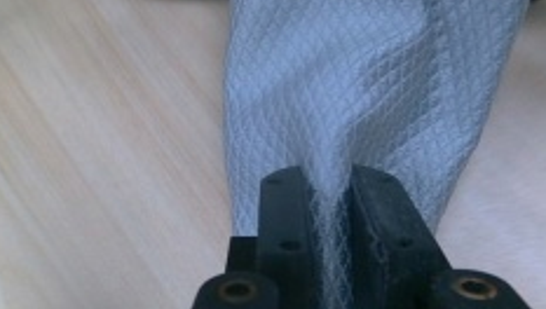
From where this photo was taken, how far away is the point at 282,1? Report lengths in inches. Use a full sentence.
The point at 282,1 is at a depth of 4.0 inches.

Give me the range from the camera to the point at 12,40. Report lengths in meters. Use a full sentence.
The camera sees the point at 12,40 at a depth of 0.178 meters.

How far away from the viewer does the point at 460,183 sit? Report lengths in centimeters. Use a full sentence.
The point at 460,183 has a depth from the camera of 13.2 centimeters.

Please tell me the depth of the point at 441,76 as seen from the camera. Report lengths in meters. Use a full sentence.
The range from the camera to the point at 441,76 is 0.101 meters.

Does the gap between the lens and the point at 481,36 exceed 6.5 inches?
No.

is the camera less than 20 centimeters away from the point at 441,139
Yes.

